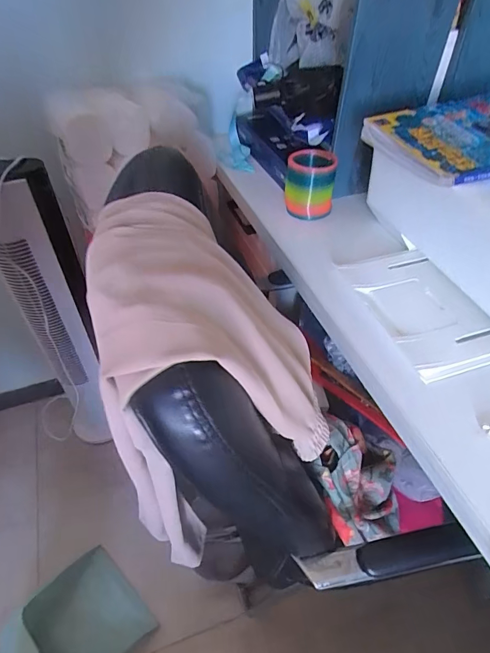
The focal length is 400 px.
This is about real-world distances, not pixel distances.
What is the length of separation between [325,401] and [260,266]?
15.85 inches

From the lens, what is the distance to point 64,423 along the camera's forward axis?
1.188m

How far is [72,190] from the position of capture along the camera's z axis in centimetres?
77.4

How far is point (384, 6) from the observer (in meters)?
0.515

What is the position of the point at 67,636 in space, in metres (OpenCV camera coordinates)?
(-0.372, 0.648, 0.839)

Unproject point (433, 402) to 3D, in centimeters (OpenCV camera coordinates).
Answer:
(21.1, 8.5, 45.4)

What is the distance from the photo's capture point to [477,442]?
1.396 ft

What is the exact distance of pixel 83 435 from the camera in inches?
46.42

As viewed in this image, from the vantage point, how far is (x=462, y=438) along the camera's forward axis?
0.432 meters

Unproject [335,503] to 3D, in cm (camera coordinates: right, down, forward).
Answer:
(12.1, 23.6, 53.9)

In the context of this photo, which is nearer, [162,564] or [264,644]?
[264,644]

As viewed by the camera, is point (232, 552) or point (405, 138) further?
point (232, 552)

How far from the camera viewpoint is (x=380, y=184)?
0.609 meters

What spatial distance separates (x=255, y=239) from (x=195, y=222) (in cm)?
48.5

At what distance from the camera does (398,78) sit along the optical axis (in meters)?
0.612

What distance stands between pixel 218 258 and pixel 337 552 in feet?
1.240

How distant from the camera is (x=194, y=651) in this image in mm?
884

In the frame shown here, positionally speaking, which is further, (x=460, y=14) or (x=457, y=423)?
(x=460, y=14)

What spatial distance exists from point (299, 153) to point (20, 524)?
44.96 inches

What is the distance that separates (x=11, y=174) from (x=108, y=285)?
1.606ft

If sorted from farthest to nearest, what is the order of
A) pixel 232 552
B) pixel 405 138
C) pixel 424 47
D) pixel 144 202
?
pixel 232 552 → pixel 424 47 → pixel 405 138 → pixel 144 202

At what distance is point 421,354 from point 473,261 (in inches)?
6.01

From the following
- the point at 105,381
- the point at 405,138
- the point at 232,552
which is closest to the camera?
the point at 105,381
